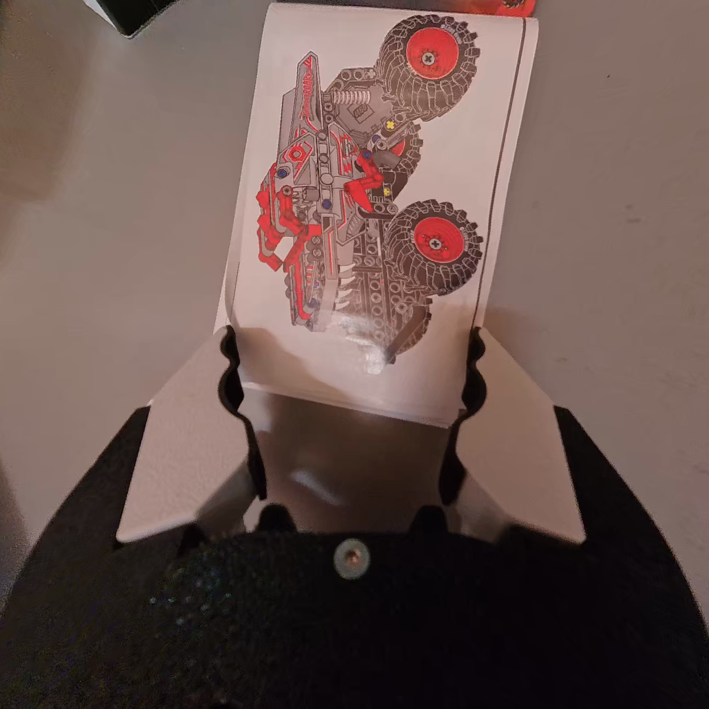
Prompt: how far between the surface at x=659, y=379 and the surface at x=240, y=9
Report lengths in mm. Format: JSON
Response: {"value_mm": 281}

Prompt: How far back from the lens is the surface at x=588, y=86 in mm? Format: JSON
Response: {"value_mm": 145}

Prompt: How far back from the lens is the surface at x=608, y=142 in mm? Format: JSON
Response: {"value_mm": 144}

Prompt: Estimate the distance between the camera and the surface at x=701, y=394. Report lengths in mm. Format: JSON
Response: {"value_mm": 140}

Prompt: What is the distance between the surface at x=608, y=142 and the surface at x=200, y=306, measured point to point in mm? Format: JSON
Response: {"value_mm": 218}

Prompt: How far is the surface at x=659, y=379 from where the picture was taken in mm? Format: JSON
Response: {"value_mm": 141}

